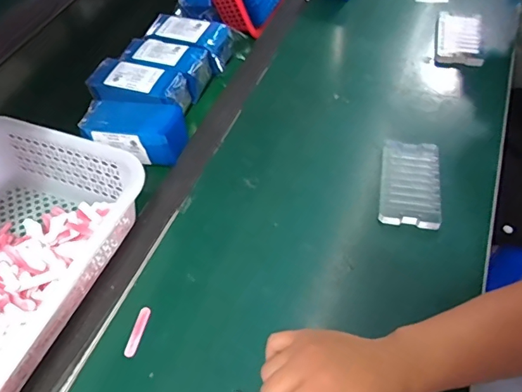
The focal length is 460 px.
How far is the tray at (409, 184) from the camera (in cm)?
55.9
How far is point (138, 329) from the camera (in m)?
0.466
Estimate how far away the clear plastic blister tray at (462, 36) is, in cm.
73.7
